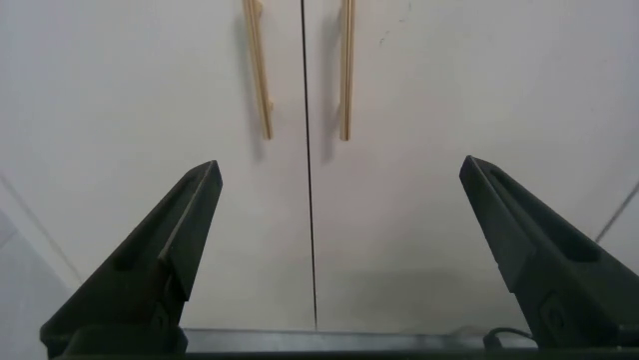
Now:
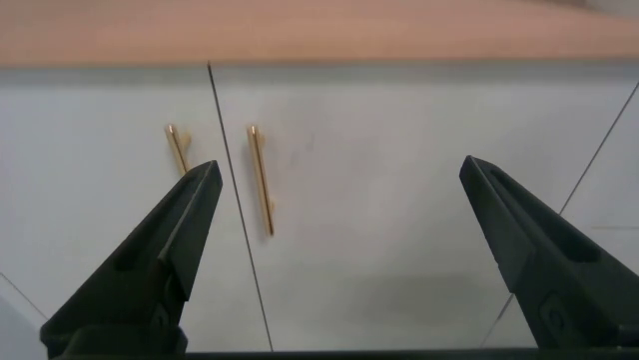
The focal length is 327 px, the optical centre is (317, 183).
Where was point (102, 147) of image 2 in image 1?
[153, 19]
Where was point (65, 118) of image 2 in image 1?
out of view
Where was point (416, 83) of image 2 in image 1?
out of view
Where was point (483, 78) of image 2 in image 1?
out of view
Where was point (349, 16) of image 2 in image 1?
out of view
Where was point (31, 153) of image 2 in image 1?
[64, 29]
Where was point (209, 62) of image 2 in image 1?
out of view
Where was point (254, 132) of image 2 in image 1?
out of view
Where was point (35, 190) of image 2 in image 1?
[63, 88]
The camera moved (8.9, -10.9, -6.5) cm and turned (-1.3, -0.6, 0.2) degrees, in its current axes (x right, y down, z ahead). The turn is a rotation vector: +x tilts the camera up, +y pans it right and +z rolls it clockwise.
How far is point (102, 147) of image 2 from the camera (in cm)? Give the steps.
Match in image 1: (153, 19)
Lens distortion: small
Corrected for the turn = (153, 19) rotated by (1.3, 0.6, -0.2) degrees = (155, 11)
Shift in y = 11 - 147 = -136 px
Pixels from centre = 11 - 183 = -172 px
Depth = (focal length * move down - pixels from centre * move ahead) / shift = (327 * (-10.9) - (-172) * (-6.5)) / (-136) = (-3564.3 - 1118) / (-136) = -4682.3 / (-136) = 34.4 cm
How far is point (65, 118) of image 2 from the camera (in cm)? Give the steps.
Match in image 1: out of view, so can't triangulate
Depth by eye ~ 32.1 cm
